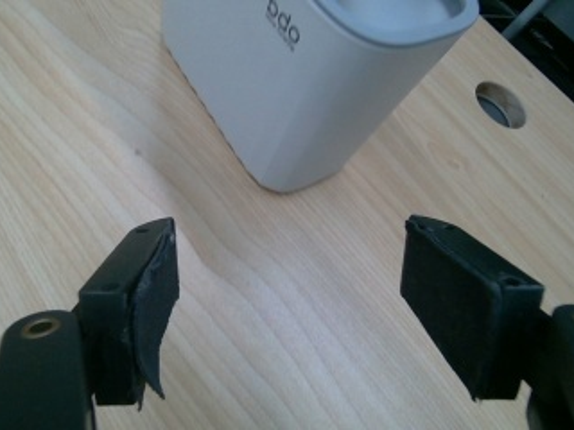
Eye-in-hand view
[INFO] camera proximity the spot at [70, 208] vs the spot at [17, 353]: spot at [17, 353]
[INFO] the container at [309, 81] depth (from camera) (mm): 150
[INFO] the spot at [420, 223] range from camera (mm): 96
[INFO] the spot at [74, 126] camera depth (mm): 200
[INFO] d(the spot at [230, 405], the container at [309, 81]) (mm): 140
[INFO] direct distance the spot at [17, 353]–the spot at [420, 223] (mm): 85
[INFO] the spot at [402, 318] distance from viewpoint (mm): 217
